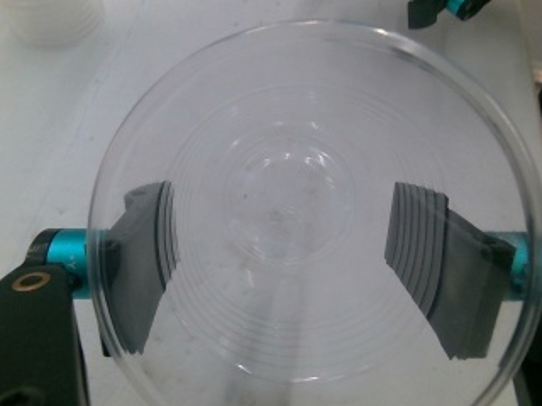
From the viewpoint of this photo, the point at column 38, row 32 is 9.8 inches away.
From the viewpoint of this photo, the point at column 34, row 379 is 1.9 inches away.
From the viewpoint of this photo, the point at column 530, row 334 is 2.7 inches away.
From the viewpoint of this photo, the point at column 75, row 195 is 8.4 inches away.
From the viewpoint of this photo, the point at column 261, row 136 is 5.0 inches away.
